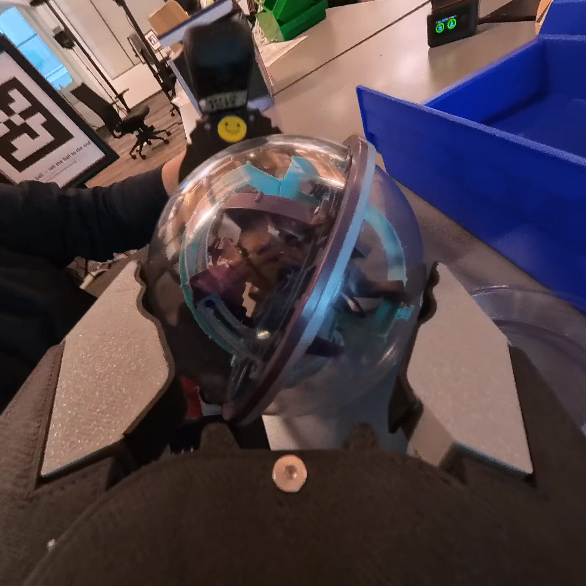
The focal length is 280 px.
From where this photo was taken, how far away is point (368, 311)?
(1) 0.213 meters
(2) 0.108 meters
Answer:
2
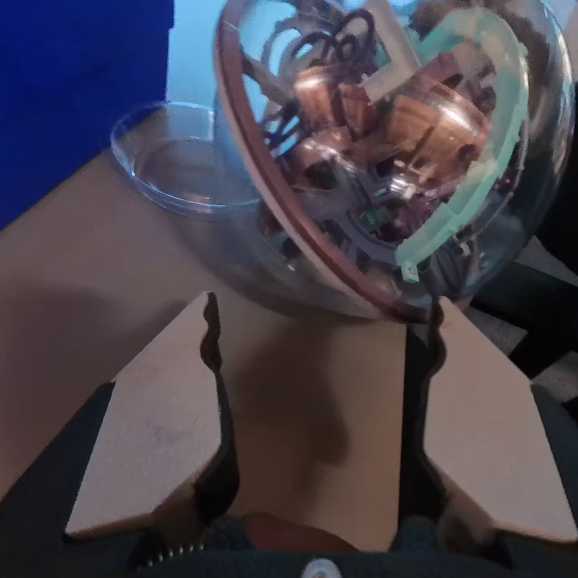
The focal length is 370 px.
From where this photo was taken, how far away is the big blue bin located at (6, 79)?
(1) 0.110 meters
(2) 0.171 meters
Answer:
2
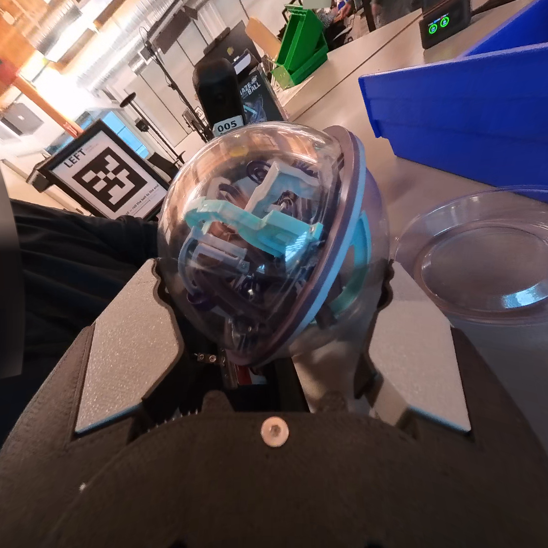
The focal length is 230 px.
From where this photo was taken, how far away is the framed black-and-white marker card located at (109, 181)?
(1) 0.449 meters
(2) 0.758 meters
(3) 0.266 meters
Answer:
2
